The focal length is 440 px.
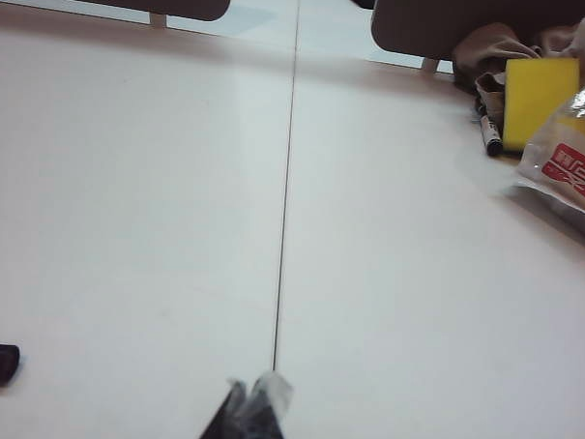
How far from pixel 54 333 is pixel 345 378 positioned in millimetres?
153

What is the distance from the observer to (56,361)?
0.22 meters

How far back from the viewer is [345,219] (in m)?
0.34

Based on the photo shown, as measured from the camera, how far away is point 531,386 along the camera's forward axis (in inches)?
9.75

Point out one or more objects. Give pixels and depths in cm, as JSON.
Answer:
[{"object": "plastic bag", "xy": [567, 161], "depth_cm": 37.0}, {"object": "brown cloth", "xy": [489, 51], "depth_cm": 55.3}, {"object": "yellow sponge", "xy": [538, 100], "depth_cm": 46.1}]

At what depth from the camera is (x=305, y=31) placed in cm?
73.1

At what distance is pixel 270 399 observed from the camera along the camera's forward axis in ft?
0.71

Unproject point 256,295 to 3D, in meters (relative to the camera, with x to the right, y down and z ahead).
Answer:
(-0.022, 0.046, 0.268)

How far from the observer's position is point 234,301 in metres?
0.26

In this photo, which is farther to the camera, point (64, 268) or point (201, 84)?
point (201, 84)

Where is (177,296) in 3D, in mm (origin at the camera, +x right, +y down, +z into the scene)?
(-67, 45, 258)

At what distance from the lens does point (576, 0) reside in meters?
0.56

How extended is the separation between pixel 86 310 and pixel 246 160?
0.19 meters

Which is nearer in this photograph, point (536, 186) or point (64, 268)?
point (64, 268)

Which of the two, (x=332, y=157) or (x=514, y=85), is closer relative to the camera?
(x=332, y=157)

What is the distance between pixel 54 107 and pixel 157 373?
0.996ft

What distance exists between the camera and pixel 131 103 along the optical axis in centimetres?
43.9

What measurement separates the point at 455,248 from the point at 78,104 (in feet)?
1.19
